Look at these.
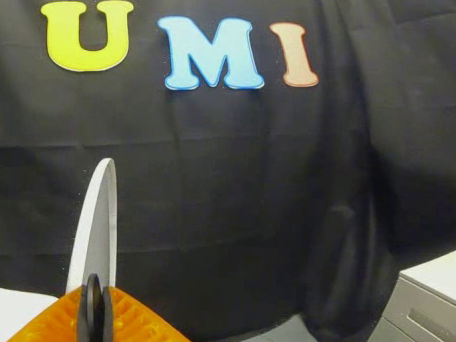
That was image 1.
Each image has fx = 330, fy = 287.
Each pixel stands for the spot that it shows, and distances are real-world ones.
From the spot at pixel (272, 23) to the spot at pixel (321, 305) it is 137.9 cm.
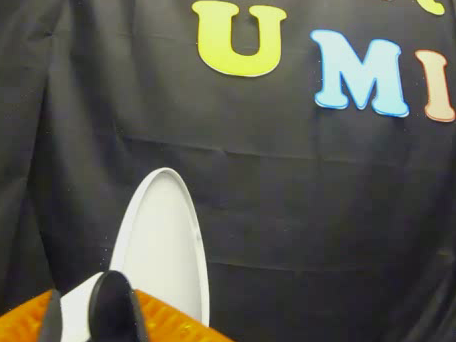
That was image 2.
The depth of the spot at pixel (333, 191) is 101.5 cm.
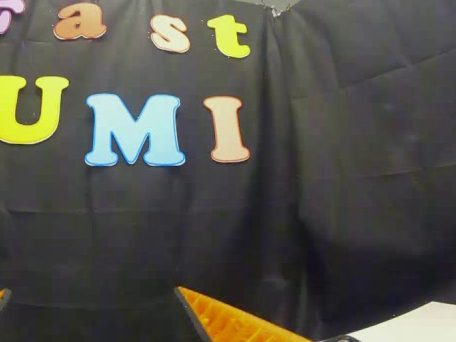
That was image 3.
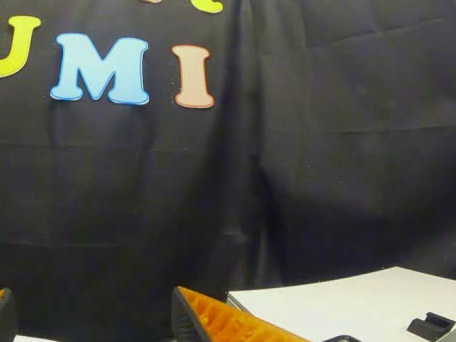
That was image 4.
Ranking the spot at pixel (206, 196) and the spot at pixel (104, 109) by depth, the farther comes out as the spot at pixel (206, 196).
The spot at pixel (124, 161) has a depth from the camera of 110.3 cm.
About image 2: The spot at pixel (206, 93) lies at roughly 99.2 cm from the camera.
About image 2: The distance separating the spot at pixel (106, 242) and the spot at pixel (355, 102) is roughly 96.2 cm.
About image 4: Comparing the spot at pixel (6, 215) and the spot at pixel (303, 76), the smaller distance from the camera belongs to the spot at pixel (6, 215).
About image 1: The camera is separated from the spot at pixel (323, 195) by 130.4 cm.
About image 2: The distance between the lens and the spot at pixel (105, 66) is 95.0 cm.
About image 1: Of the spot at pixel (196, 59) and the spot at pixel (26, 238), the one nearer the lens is the spot at pixel (26, 238).
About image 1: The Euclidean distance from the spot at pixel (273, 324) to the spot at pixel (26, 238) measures 116.9 cm.
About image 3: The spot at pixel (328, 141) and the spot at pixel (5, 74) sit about 127.1 cm from each other.
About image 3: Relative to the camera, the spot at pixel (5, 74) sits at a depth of 96.8 cm.
